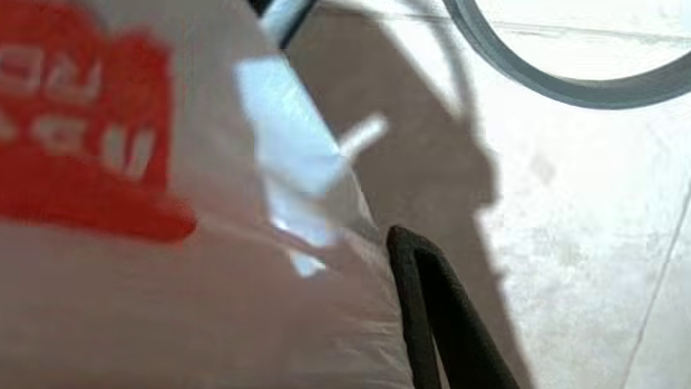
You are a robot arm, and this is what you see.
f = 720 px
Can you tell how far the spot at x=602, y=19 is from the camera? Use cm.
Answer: 47.5 cm
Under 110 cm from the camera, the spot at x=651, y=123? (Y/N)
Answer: Y
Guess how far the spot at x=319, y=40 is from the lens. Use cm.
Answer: 44.6 cm
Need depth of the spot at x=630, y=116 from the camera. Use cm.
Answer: 50.0 cm
